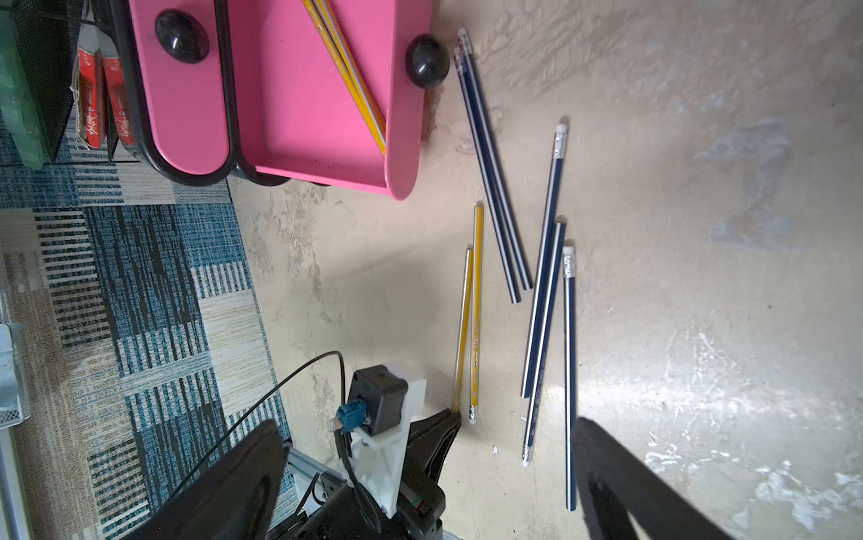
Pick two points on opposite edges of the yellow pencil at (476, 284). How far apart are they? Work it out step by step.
True size ≈ 19.5 cm
Edge pixels: (473, 423), (478, 204)
Size in pixels = √((478 - 473)² + (423 - 204)²) = 219 px
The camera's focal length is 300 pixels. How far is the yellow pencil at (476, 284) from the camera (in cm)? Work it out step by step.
Depth = focal length × true size / size in pixels = 300 × 19.5 / 219 = 26.7 cm
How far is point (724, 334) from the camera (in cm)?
16.1
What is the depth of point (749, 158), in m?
0.14
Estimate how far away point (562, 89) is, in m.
0.20
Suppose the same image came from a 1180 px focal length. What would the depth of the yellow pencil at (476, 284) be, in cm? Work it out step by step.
Depth = focal length × true size / size in pixels = 1180 × 19.5 / 219 = 105.1 cm
